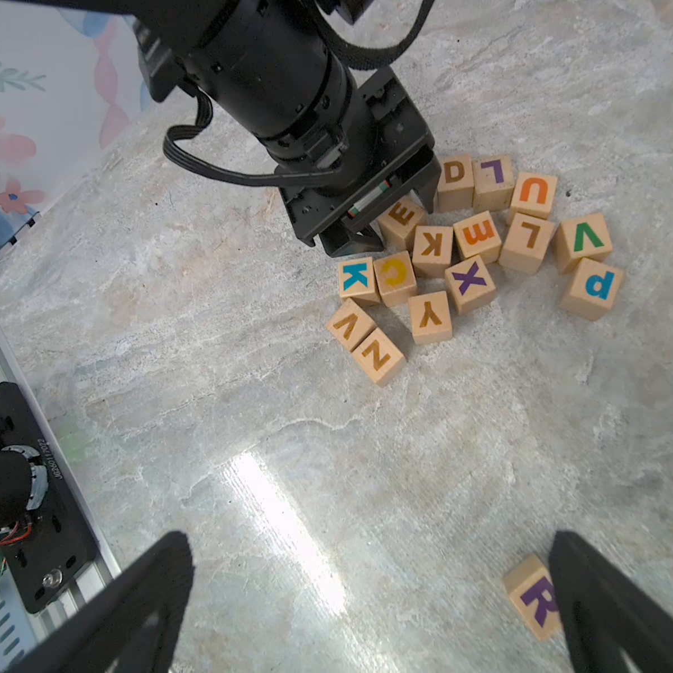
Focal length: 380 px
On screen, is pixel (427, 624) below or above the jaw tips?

below

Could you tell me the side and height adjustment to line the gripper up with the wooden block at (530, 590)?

94 mm right, 149 mm down

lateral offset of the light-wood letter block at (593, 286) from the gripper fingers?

152 mm right

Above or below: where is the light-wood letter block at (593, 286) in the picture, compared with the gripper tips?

above

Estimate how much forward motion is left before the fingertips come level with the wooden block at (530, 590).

83 mm

